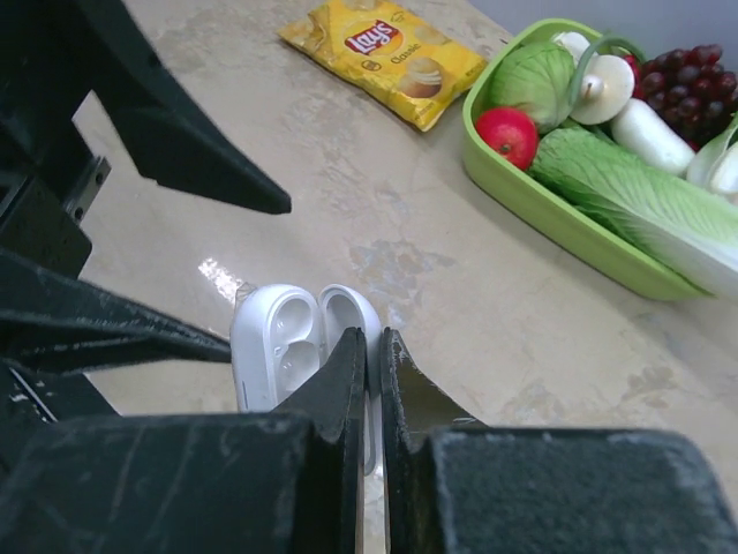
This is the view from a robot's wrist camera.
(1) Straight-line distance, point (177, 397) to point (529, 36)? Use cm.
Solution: Around 56.6 cm, point to point.
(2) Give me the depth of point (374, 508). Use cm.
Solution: It's about 39.1 cm away.
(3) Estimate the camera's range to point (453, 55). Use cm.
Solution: Maybe 57.9 cm.
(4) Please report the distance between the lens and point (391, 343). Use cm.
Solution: Around 12.5 cm.
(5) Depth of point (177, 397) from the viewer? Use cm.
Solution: Estimated at 40.1 cm.
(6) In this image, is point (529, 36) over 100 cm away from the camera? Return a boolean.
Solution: False
